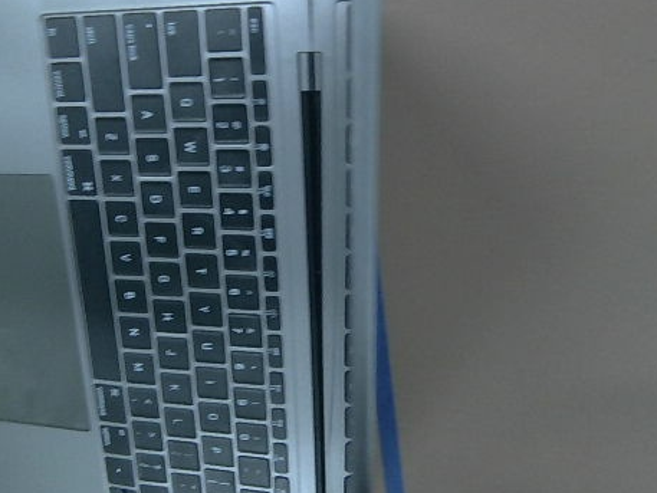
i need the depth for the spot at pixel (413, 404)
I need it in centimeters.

35.1 cm

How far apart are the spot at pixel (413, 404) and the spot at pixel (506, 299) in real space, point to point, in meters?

0.073 m

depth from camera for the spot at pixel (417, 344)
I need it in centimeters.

34.3 cm

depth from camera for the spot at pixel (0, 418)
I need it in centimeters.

34.4 cm

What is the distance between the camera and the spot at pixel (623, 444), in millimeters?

351 mm

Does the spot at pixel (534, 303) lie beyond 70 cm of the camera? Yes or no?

No

